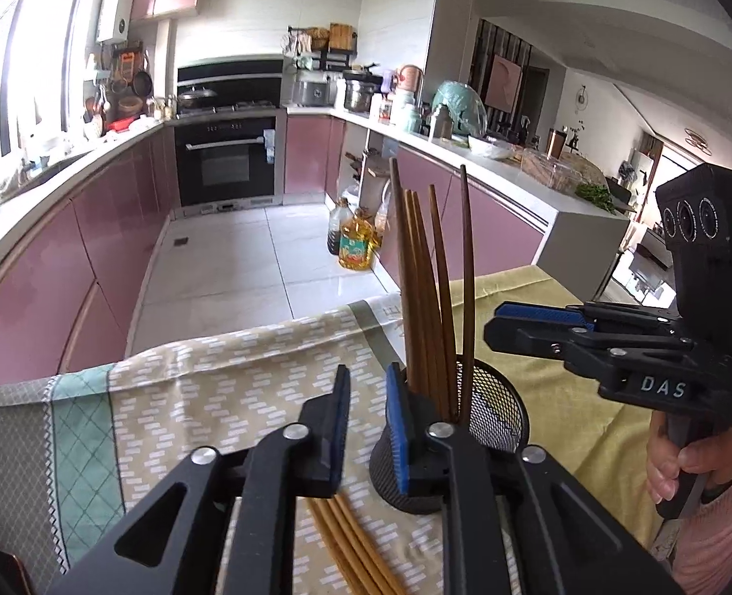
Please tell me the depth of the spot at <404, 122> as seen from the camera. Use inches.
50in.
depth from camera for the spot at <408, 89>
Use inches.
55in.
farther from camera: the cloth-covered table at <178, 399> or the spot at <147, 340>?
The spot at <147, 340>.
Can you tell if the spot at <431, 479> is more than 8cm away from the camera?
No.
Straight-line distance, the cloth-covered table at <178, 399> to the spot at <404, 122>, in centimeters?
144cm.
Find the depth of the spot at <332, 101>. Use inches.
78in.
